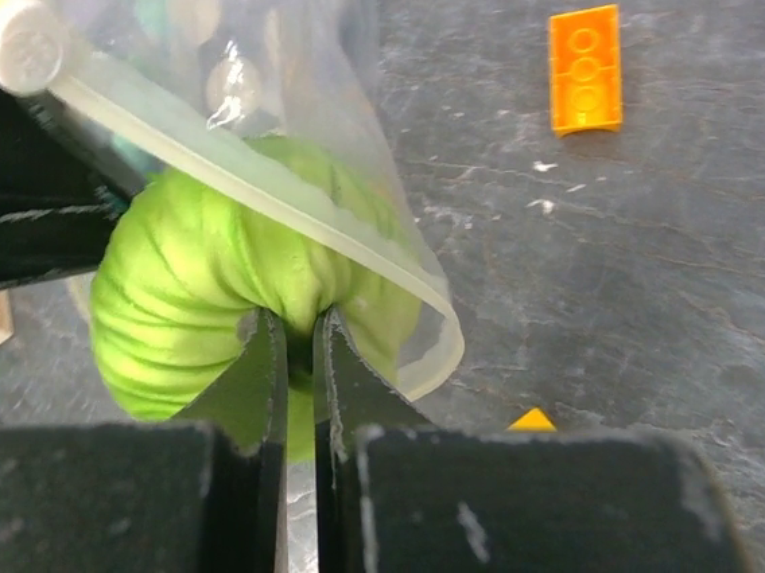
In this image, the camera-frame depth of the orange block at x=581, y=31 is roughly 30.7 centimetres.
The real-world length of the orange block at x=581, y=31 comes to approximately 6.3 centimetres.
